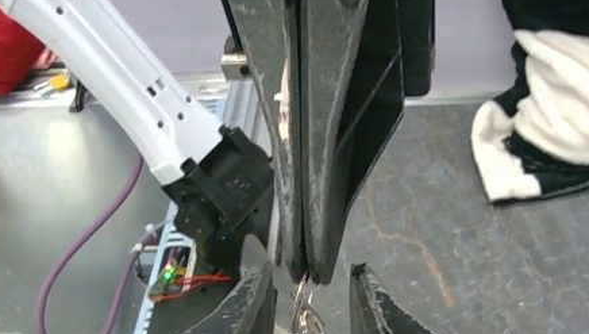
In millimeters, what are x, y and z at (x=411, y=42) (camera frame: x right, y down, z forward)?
(39, -41, 195)

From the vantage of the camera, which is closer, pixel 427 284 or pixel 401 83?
pixel 401 83

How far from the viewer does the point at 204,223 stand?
0.491m

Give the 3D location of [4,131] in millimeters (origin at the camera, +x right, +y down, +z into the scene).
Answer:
(-381, -45, 788)

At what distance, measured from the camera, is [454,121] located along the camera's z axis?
0.705 meters

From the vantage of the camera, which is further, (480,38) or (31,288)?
(480,38)

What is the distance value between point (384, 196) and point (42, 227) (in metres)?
0.383

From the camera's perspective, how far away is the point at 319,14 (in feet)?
0.523

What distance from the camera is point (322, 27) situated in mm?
160

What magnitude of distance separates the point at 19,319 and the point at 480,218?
47.5 cm

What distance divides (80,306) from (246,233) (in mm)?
184

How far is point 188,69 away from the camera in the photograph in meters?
0.833

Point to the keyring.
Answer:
(307, 311)

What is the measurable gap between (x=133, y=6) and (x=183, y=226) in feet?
1.233

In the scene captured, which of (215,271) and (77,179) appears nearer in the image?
(215,271)

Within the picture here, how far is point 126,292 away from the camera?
584 millimetres

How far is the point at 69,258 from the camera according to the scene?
0.615m

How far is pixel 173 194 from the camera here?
50.4 cm
